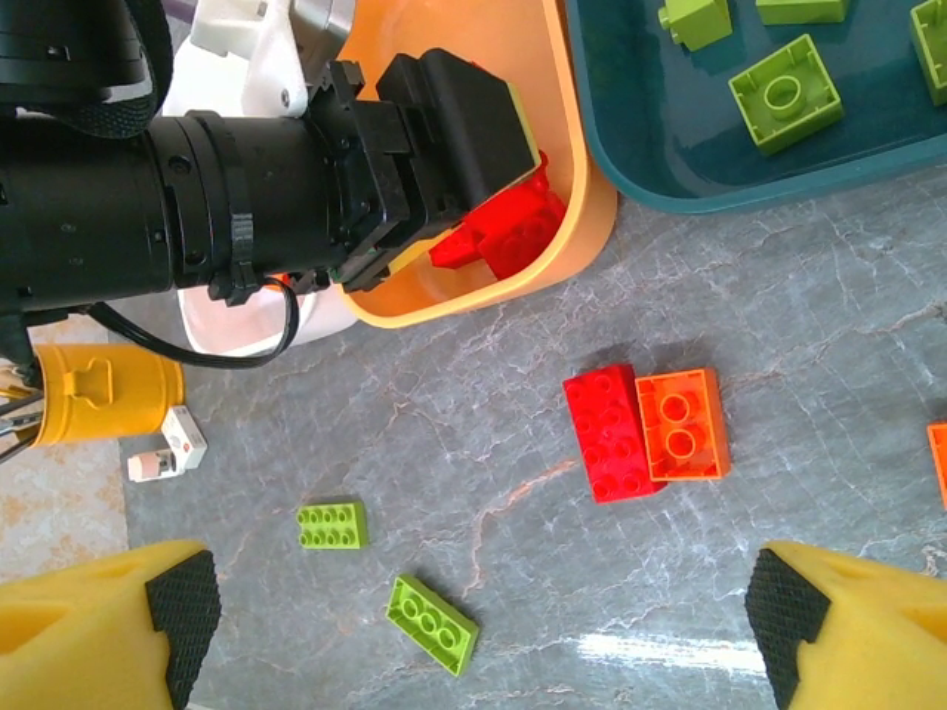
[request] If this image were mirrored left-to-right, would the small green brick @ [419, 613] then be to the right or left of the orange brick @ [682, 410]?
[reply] Right
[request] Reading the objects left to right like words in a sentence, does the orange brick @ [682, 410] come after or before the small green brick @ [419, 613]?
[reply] After
